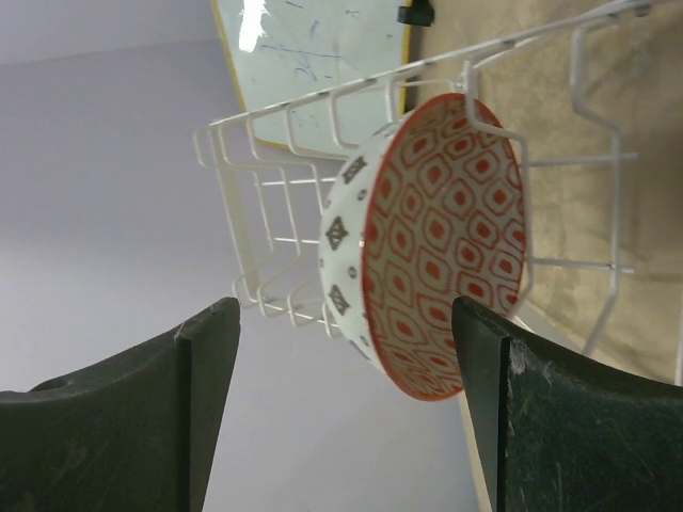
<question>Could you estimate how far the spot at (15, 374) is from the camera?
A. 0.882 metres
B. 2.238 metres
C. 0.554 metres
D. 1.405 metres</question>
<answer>C</answer>
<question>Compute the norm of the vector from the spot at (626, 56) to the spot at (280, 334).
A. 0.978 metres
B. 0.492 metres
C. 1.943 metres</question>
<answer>B</answer>
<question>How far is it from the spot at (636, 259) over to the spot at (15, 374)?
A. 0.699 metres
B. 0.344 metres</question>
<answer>A</answer>
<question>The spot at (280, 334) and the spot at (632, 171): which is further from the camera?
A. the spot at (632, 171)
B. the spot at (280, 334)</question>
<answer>B</answer>
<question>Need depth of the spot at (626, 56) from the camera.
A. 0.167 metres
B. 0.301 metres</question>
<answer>A</answer>
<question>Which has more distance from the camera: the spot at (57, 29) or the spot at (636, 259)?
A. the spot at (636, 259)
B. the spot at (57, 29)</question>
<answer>B</answer>
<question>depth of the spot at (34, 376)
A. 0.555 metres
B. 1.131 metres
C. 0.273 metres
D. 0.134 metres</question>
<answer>A</answer>
